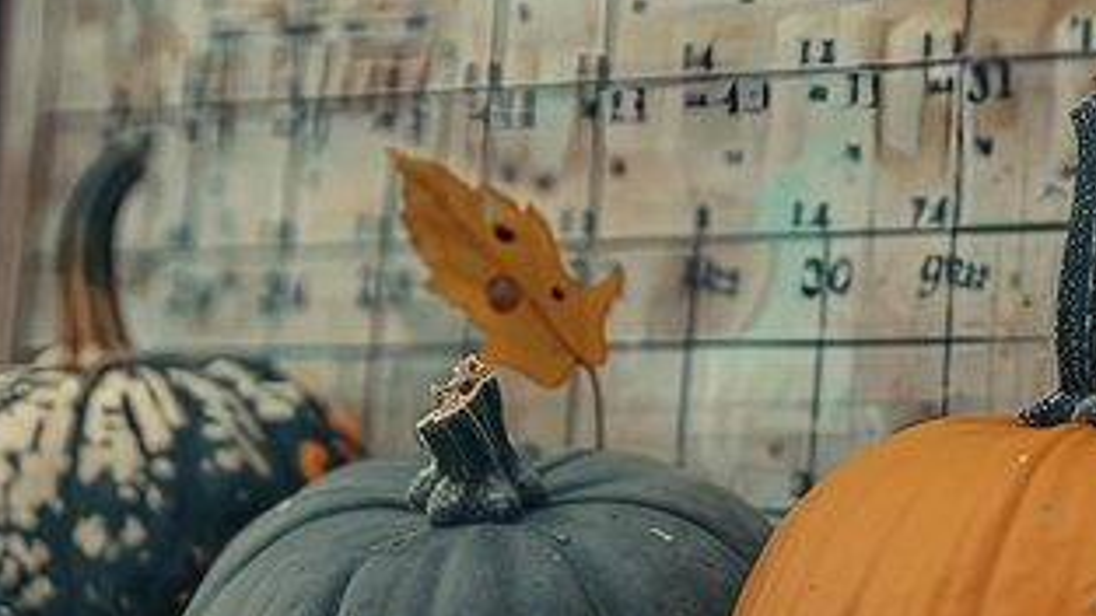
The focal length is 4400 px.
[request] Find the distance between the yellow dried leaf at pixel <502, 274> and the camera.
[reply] It's 108.9 centimetres away.
